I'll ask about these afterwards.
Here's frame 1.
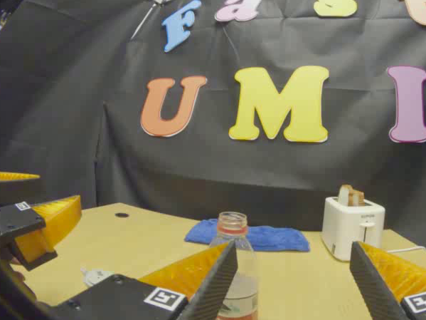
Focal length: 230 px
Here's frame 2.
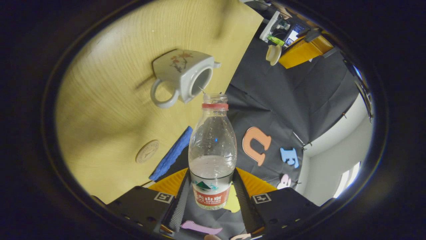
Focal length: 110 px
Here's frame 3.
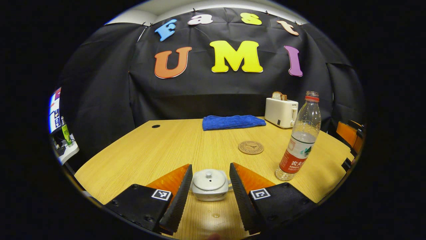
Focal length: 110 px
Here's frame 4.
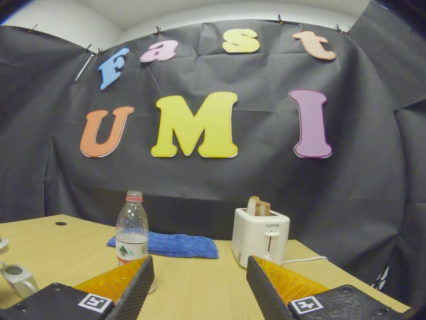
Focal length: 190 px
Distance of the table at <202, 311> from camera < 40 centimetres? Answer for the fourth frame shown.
Yes.
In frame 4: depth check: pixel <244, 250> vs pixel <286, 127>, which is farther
Pixel <286, 127>.
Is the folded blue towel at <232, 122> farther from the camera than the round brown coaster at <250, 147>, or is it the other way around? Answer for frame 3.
The folded blue towel.
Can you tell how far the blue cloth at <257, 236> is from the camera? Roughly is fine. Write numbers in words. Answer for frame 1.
Sixty-nine centimetres.
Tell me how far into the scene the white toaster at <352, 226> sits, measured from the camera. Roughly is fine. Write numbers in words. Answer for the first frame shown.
Forty-five centimetres.
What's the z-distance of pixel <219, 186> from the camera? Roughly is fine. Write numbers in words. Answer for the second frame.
Eleven centimetres.
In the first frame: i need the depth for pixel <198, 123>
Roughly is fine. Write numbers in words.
Ninety-two centimetres.
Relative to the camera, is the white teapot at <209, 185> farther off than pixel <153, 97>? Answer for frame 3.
No.
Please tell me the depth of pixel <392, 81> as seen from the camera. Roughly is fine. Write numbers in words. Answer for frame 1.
Fifty-nine centimetres.
